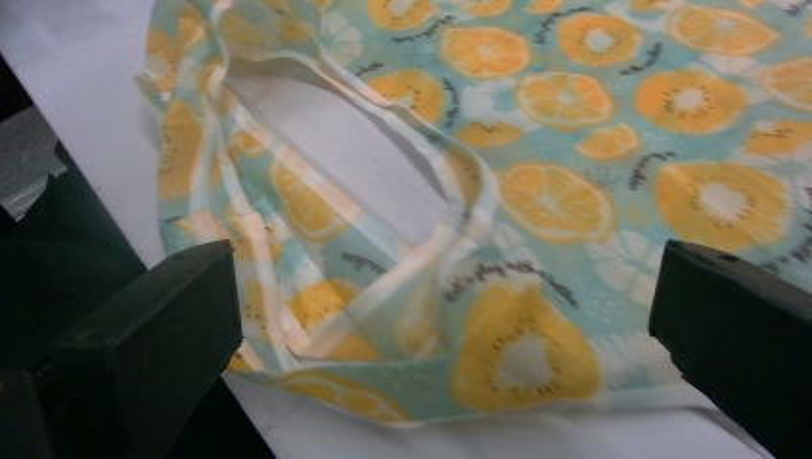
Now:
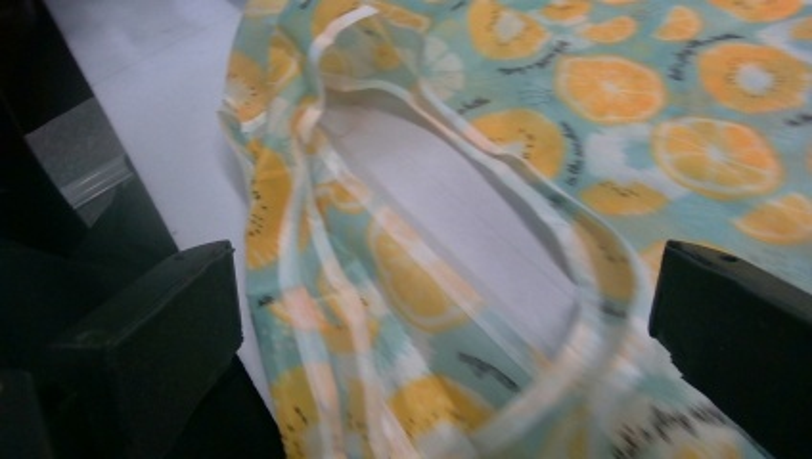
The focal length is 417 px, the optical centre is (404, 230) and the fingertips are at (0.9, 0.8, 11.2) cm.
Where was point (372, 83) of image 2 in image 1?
[280, 53]
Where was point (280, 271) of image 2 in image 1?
[191, 202]
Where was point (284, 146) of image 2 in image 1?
[192, 98]
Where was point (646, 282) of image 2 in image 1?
[492, 187]
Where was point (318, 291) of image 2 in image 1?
[224, 216]
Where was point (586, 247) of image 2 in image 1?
[455, 171]
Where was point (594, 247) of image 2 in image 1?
[461, 170]
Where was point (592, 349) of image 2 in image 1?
[447, 238]
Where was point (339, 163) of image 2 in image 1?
[246, 115]
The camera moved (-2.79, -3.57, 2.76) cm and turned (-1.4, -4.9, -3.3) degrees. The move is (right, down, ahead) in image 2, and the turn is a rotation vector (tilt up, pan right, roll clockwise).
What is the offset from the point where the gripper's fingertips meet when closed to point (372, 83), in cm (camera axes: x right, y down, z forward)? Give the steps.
Match in image 1: (280, 53)
Lens distortion: small
Without the rotation = (280, 53) rotated by (1.4, 4.9, 3.3) degrees = (327, 39)
Shift in x = 327 - 372 = -45 px
Pixels from centre = 327 - 404 = -77 px
Depth = (focal length · move right - pixels from centre · move ahead) / shift = (417 · (-2.79) - (-77) · 2.76) / (-45) = (-1163.43 - (-212.52)) / (-45) = -950.91 / (-45) = 21.1 cm
Right of the camera = (x - centre x) · depth / focal length = (372 - 404) · 21.1 / 417 = -1.6 cm
Down from the camera = (y - centre y) · depth / focal length = (83 - 230) · 21.1 / 417 = -7.4 cm
Offset = (right, down, depth) - fingertips = (-1.6, -7.4, 21.1) - (0.9, 0.8, 11.2) = (-2.5, -8.2, 9.9) cm
Would the fingertips close on that exact spot? no
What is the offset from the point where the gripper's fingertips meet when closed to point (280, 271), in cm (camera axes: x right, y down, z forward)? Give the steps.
Match in image 1: (191, 202)
Lens distortion: small
Without the rotation = (191, 202) rotated by (1.4, 4.9, 3.3) degrees = (236, 182)
Shift in y = 182 - 271 = -89 px
Pixels from centre = 182 - 230 = -48 px
Depth = (focal length · move down - pixels from centre · move ahead) / shift = (417 · (-3.57) - (-48) · 2.76) / (-89) = (-1488.69 - (-132.48)) / (-89) = -1356.21 / (-89) = 15.2 cm
Right of the camera = (x - centre x) · depth / focal length = (280 - 404) · 15.2 / 417 = -4.5 cm
Down from the camera = (y - centre y) · depth / focal length = (271 - 230) · 15.2 / 417 = 1.5 cm
Offset = (right, down, depth) - fingertips = (-4.5, 1.5, 15.2) - (0.9, 0.8, 11.2) = (-5.4, 0.7, 4.0) cm
Would the fingertips close on that exact spot? no
